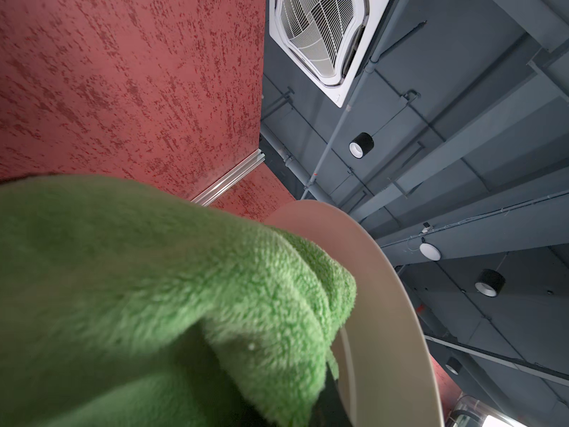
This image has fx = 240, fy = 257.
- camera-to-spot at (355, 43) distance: 1.59 meters
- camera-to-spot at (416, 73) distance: 2.19 meters
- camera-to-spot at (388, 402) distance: 0.11 meters
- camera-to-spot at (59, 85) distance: 0.29 meters
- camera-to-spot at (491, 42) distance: 1.66 meters
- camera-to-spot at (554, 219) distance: 1.49 meters
